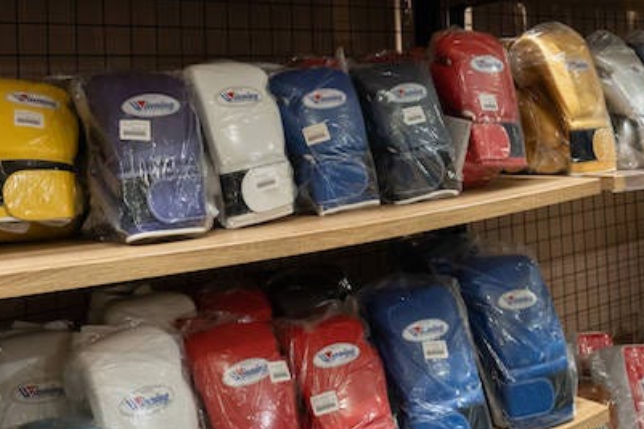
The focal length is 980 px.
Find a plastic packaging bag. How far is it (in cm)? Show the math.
Pixel: (142, 156)
Endpoints: (121, 73), (163, 236)
Span in the image = sqrt((163 - 121)^2 + (236 - 73)^2) = 168 px
Actual span: about 25.9 cm
Distance = focal length * actual span / span in the image = 980 * 25.9 / 168 = 151.1 cm
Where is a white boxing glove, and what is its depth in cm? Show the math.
Pixel: (243, 142)
Endpoints: (220, 63), (267, 219)
Span in the image = sqrt((267 - 220)^2 + (219 - 63)^2) = 163 px
Actual span: about 26.4 cm
Distance = focal length * actual span / span in the image = 980 * 26.4 / 163 = 158.7 cm
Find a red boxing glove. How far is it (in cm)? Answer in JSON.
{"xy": [251, 421], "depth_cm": 152.4}
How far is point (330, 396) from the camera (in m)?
1.614
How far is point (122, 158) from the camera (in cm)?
147.9
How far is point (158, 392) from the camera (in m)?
1.452
